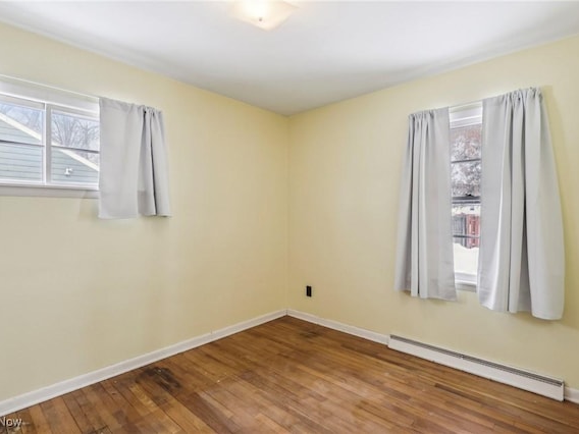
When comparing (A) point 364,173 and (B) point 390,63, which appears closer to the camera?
(B) point 390,63

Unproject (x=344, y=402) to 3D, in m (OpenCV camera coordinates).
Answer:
(0.37, 1.26, 2.18)

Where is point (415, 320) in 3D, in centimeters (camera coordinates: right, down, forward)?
(116, 95, 296)

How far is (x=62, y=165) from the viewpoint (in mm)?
2320

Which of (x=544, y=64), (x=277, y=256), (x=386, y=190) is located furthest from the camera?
(x=277, y=256)

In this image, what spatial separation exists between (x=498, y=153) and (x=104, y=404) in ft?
10.9

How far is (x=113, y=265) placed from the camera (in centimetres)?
256

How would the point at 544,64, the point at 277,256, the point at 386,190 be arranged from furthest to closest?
the point at 277,256, the point at 386,190, the point at 544,64

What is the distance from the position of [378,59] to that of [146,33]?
174 centimetres

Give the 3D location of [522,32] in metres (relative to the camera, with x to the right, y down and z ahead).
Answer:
(1.58, -1.26, 2.18)

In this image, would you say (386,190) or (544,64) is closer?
(544,64)

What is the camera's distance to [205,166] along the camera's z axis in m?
3.18

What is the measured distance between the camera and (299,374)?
257 cm

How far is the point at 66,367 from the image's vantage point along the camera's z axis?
2.32m

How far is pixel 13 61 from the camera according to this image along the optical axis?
82.9 inches

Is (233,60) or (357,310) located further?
(357,310)

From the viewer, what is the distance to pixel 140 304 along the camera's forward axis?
272cm

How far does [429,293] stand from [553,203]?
3.72ft

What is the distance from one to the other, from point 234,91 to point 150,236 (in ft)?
5.35

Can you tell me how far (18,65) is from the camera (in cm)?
212

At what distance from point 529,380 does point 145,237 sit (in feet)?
10.3

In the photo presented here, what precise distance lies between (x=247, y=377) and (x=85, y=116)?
92.1 inches

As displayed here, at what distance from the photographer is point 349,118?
11.2 feet
